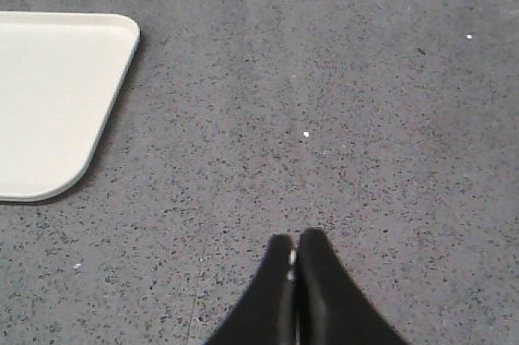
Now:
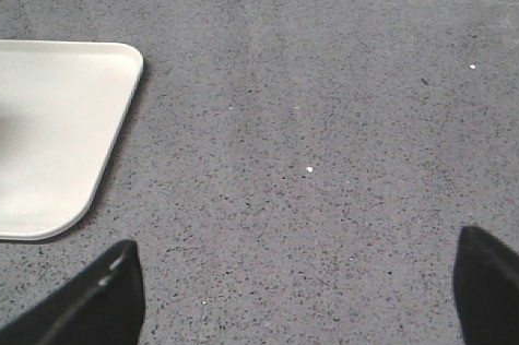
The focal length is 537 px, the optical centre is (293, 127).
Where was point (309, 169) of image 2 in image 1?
[306, 134]
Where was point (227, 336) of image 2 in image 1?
[225, 291]
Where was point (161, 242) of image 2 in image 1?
[158, 204]
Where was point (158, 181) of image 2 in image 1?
[156, 146]
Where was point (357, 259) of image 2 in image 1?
[353, 218]
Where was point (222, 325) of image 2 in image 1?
[219, 281]
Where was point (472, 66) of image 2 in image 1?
[468, 36]
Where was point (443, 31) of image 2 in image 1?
[439, 3]
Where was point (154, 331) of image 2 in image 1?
[152, 287]
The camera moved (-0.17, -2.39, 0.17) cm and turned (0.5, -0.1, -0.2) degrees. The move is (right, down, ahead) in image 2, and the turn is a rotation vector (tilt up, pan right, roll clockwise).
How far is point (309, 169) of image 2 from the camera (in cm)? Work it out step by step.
Same point in image 1: (306, 134)
Lens distortion: small
Without the rotation = (306, 134) rotated by (-0.5, 0.1, 0.2) degrees = (307, 139)
Shift in y = 139 - 169 = -30 px
Pixels from centre = 139 - 127 = 12 px
Depth = (focal length * move down - pixels from centre * move ahead) / shift = (537 * (-2.39) - 12 * 0.17) / (-30) = (-1283.43 - 2.04) / (-30) = -1285.47 / (-30) = 42.8 cm
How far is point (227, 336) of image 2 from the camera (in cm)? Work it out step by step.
Same point in image 1: (225, 291)
Lens distortion: small
Without the rotation = (225, 291) rotated by (-0.5, 0.1, 0.2) degrees = (225, 296)
Shift in y = 296 - 336 = -40 px
Pixels from centre = 296 - 127 = 169 px
Depth = (focal length * move down - pixels from centre * move ahead) / shift = (537 * (-2.39) - 169 * 0.17) / (-40) = (-1283.43 - 28.73) / (-40) = -1312.16 / (-40) = 32.8 cm
